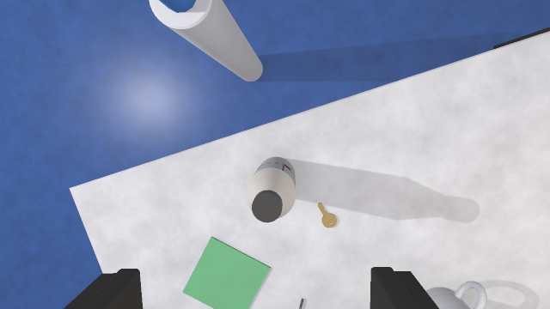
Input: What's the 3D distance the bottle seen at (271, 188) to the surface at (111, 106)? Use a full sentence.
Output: The bottle seen at (271, 188) and the surface at (111, 106) sit about 1.10 m from each other.
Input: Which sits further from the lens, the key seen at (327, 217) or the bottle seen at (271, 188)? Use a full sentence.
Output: Comparing the key seen at (327, 217) and the bottle seen at (271, 188), the more distant object is the key.
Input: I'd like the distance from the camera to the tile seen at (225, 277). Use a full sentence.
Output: By my estimate, the tile seen at (225, 277) is 0.52 m from the camera.
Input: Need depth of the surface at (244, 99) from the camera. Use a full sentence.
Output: The distance from the camera to the surface at (244, 99) is 1.20 m.
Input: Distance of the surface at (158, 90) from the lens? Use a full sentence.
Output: The camera sees the surface at (158, 90) at a depth of 1.22 m.
